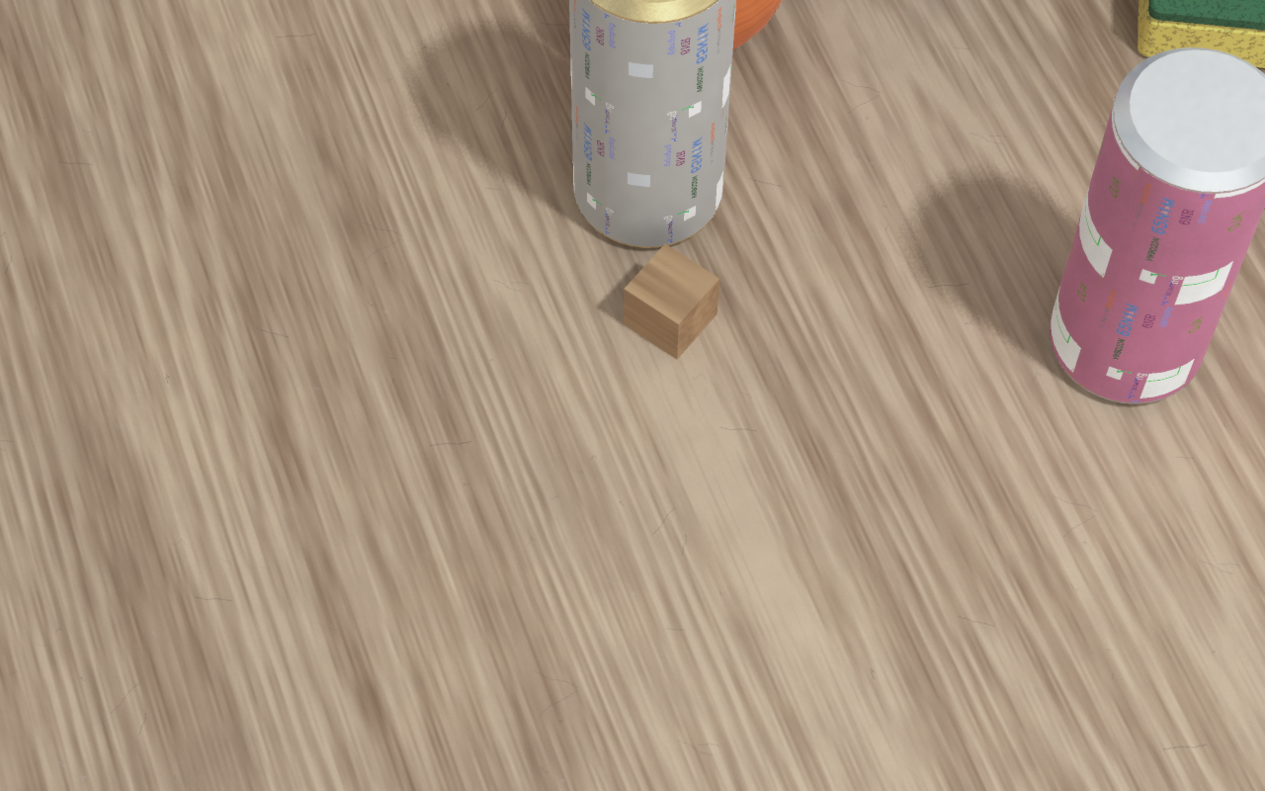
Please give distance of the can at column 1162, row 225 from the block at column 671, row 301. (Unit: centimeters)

My estimate is 17.1 cm.

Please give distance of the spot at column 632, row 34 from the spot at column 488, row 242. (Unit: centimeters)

My estimate is 13.3 cm.

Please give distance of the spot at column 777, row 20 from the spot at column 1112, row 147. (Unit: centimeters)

My estimate is 20.9 cm.

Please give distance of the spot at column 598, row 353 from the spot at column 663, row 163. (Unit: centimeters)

My estimate is 7.2 cm.

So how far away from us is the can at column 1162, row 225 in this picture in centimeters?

About 75.0 cm from the camera.

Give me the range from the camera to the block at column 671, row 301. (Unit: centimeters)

Approximately 83.7 cm.

